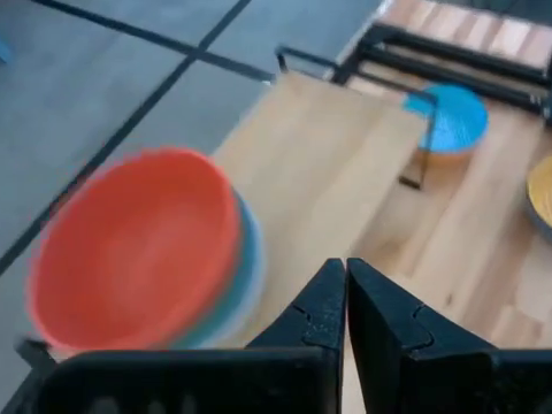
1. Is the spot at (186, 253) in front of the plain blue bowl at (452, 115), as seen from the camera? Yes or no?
Yes
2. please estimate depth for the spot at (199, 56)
About 208.2 centimeters from the camera.
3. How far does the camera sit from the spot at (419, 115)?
Close to 39.9 centimeters.
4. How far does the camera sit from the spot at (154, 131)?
Its depth is about 187.6 centimeters.
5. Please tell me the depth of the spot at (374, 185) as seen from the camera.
About 37.3 centimeters.
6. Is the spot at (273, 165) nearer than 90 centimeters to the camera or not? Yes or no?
Yes
